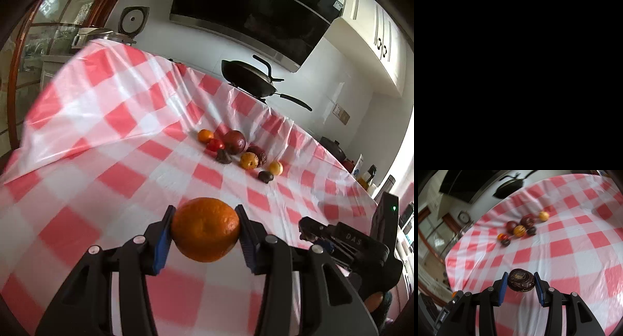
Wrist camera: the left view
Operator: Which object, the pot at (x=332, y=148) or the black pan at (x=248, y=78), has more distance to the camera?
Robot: The pot
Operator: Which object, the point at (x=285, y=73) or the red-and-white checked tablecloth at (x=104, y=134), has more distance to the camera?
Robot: The point at (x=285, y=73)
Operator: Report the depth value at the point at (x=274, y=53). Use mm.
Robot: 711 mm
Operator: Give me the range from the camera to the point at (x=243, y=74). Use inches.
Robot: 23 in
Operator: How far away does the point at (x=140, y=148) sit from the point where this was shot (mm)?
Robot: 271 mm
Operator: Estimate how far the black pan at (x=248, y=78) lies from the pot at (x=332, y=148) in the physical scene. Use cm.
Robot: 67 cm
